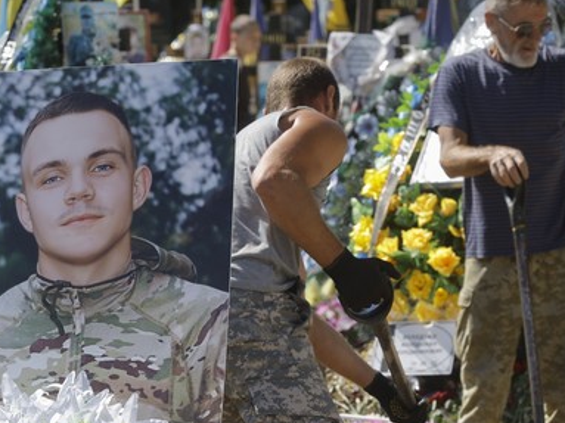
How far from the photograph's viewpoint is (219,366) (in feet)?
13.1

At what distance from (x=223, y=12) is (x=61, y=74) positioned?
13439 mm

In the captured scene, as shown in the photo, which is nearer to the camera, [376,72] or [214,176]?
[214,176]

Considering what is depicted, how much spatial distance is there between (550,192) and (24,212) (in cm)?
282

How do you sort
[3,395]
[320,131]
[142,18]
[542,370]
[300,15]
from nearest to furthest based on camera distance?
[3,395], [320,131], [542,370], [142,18], [300,15]

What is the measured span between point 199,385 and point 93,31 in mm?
4908

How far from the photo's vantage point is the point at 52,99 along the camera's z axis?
4.09 meters

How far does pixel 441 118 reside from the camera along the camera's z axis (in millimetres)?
6301

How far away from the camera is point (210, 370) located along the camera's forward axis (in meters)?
3.98

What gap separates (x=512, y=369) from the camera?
21.7ft

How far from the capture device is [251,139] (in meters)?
4.81

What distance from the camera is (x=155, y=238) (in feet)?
13.2

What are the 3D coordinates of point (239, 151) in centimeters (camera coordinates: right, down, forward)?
(-12, -18, 481)

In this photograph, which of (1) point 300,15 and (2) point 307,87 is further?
(1) point 300,15

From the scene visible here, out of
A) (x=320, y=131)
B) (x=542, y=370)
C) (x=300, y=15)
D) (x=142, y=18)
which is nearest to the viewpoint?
(x=320, y=131)

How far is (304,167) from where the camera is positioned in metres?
4.62

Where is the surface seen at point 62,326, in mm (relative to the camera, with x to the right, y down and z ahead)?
(-530, 277, 3995)

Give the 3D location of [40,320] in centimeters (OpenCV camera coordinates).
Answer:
(-59, 26, 401)

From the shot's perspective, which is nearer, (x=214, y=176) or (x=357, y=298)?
(x=214, y=176)

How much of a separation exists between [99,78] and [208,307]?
0.63 m

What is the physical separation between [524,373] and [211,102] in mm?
3389

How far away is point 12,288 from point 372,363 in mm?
3811

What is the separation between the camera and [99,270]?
4.01 metres
